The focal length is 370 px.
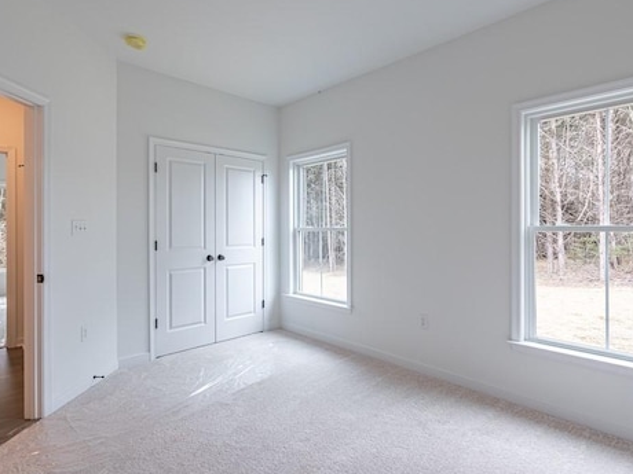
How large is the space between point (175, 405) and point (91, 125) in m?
2.30

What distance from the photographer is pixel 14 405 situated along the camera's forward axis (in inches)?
111

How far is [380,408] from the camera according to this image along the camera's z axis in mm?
2653

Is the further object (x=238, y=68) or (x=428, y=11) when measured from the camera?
(x=238, y=68)

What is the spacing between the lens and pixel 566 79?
2383mm

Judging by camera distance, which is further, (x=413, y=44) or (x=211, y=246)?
(x=211, y=246)

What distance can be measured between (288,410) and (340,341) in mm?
1443

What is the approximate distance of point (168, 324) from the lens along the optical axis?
3.81m

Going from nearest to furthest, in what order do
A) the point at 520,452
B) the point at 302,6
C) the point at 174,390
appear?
the point at 520,452 < the point at 302,6 < the point at 174,390

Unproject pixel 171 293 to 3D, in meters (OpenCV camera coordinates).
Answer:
(-1.45, 0.56, 3.83)

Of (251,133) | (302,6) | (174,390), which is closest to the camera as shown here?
(302,6)

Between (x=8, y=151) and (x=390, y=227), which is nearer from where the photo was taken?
(x=390, y=227)

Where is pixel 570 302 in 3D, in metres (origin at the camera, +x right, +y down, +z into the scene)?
(1.73, 0.45, 2.50)

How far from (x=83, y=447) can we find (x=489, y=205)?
10.1 feet

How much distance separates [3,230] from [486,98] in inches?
331

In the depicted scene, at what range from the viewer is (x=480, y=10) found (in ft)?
8.37

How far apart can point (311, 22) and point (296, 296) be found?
9.68 ft

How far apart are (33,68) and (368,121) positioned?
2.64 m

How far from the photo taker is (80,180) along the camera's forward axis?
9.73 ft

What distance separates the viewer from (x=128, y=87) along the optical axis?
349 centimetres

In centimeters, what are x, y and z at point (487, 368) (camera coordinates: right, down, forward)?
(131, 100, 283)

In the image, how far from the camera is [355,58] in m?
3.33

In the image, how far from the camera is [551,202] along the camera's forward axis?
8.45 ft
